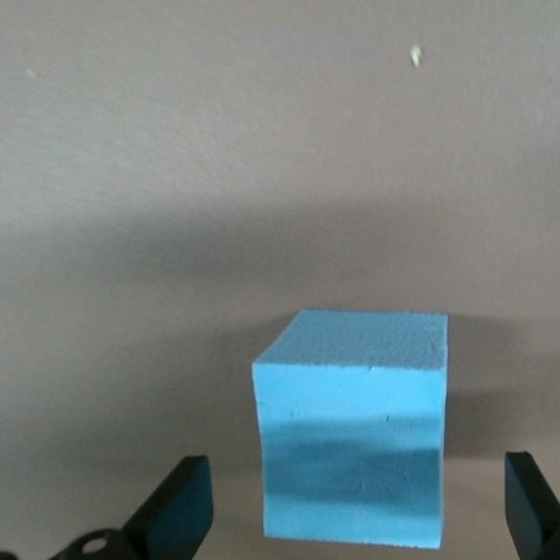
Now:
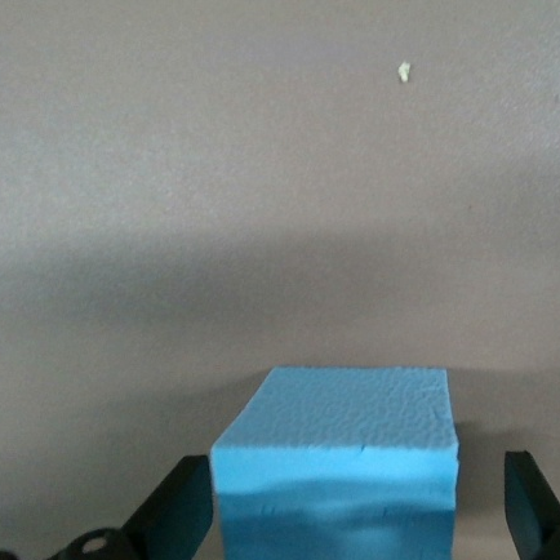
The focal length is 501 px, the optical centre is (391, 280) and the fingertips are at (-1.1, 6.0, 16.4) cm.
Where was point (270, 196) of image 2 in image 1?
[300, 163]
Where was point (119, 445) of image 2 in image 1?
[172, 372]
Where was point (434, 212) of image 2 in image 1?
[440, 179]
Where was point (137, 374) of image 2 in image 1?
[188, 313]
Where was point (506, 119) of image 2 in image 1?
[504, 97]
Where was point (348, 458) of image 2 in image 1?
[359, 374]
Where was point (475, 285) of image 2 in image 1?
[474, 243]
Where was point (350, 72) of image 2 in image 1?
[369, 56]
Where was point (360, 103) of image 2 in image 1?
[377, 83]
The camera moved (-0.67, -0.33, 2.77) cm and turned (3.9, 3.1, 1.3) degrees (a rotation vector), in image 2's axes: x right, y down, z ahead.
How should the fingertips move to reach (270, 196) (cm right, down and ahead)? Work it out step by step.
Same point in image 1: (300, 163)
Lens distortion: small
Corrected for the turn = (300, 163) rotated by (-3.9, -3.1, -1.3) degrees = (271, 200)
Parallax in y = 200 − 196 = 4 px, too small to triangulate
Depth ≈ 16.1 cm
Right of the camera = (x − centre x) × depth ÷ focal length = (270 − 391) × 16.1 ÷ 501 = -3.9 cm
Down from the camera = (y − centre y) × depth ÷ focal length = (196 − 280) × 16.1 ÷ 501 = -2.7 cm
From the fingertips = (right, down, depth) − fingertips = (-3.9, -2.7, 16.1) − (-1.1, 6.0, 16.4) = (-2.8, -8.7, -0.3) cm
If I closed now, would that point be between the fingertips? no
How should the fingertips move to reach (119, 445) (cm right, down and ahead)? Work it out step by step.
Same point in image 1: (172, 372)
Lens distortion: small
Corrected for the turn = (172, 372) rotated by (-3.9, -3.1, -1.3) degrees = (138, 416)
Parallax in y = 416 − 445 = -29 px
Pixels from centre = 416 − 280 = 136 px
Depth = (focal length × move down − pixels from centre × move ahead) ÷ parallax = (501 × (-0.33) − 136 × 2.77) ÷ (-29) = (-165.33 − 376.72) ÷ (-29) = -542.05 ÷ (-29) = 18.7 cm
Right of the camera ≈ -10.3 cm
Down from the camera ≈ 6.2 cm
From the fingertips = (right, down, depth) − fingertips = (-10.3, 6.2, 18.7) − (-1.1, 6.0, 16.4) = (-9.2, 0.2, 2.3) cm
If I closed now, would that point be between the fingertips? no
